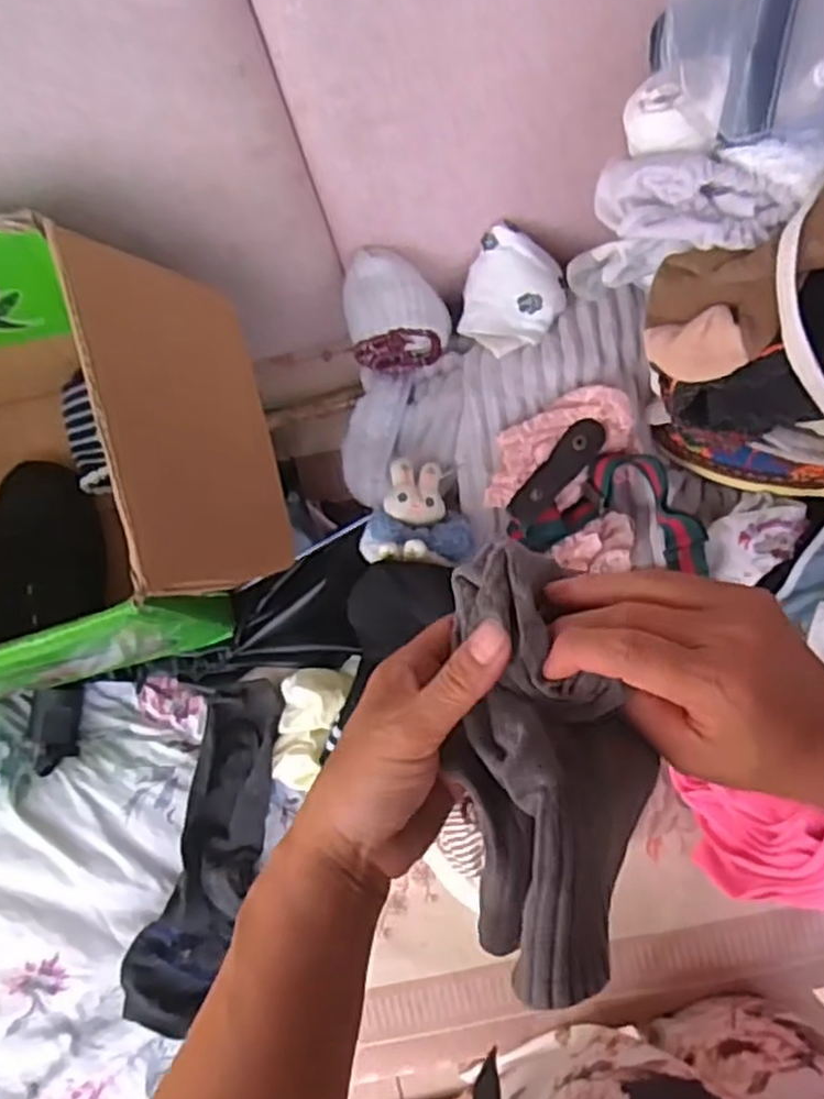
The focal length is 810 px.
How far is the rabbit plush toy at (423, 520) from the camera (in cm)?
62.2
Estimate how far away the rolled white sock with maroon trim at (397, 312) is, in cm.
61.7
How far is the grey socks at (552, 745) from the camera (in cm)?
31.6
